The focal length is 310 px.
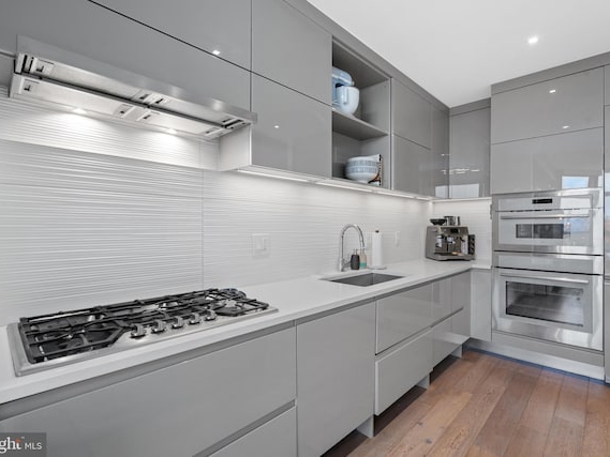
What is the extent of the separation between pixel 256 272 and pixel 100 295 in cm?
76

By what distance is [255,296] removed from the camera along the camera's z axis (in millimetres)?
1506

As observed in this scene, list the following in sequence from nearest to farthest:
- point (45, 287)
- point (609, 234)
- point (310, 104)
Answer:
point (45, 287), point (310, 104), point (609, 234)

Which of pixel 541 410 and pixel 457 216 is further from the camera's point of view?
pixel 457 216

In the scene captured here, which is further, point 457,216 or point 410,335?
point 457,216

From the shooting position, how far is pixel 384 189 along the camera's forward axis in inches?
96.3

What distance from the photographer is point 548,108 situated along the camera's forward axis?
2.52m

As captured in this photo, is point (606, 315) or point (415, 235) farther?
point (415, 235)

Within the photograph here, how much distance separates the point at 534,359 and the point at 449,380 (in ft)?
2.97

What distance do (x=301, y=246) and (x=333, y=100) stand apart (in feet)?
3.33

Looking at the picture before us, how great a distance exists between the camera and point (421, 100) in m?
2.80

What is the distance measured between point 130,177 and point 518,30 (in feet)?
8.07

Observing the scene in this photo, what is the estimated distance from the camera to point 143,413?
873mm

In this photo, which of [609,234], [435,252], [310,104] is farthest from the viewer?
[435,252]

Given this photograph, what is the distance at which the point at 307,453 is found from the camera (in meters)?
1.35

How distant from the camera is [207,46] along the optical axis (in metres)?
1.31

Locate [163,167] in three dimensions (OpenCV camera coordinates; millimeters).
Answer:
(-652, -282, 1466)

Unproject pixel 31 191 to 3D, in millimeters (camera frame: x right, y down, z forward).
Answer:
(-968, -133, 1141)

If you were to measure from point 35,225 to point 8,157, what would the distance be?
0.79ft

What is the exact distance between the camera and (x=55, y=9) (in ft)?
3.18

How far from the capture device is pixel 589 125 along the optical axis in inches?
91.6

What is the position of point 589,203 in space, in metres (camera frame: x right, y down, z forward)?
(2.17, -0.19, 2.31)

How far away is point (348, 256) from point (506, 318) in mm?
1569
